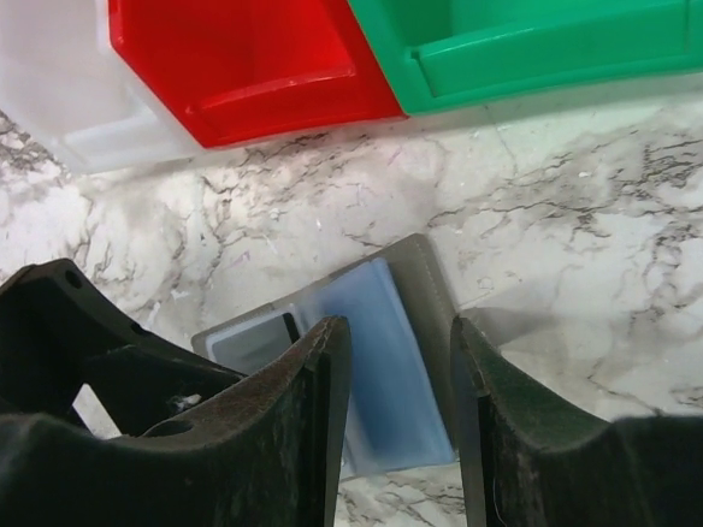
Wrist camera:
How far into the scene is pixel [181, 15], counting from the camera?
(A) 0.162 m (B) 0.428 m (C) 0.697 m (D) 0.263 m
D
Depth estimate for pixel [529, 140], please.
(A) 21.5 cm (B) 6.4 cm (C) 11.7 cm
A
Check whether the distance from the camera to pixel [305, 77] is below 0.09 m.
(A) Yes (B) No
B
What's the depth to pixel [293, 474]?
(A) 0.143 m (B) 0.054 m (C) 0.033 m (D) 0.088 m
D
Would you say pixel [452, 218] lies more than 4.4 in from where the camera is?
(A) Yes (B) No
A
